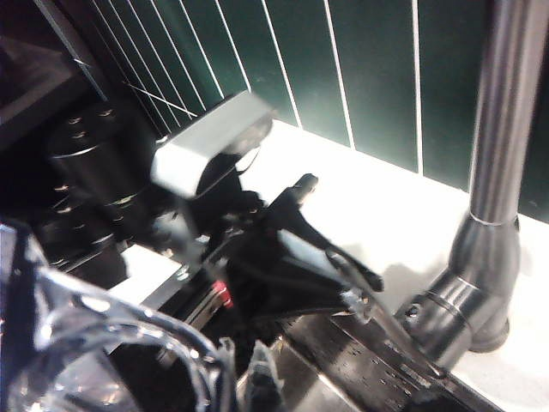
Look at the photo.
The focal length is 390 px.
(1) Along the viewing direction, how far away is point (403,259)?
Solution: 359 mm
(2) Checking: how far is point (253,19) from my camera right now?
Solution: 377 mm
(3) Which lies at the greater depth: point (413,305) or point (480,208)?
Solution: point (413,305)
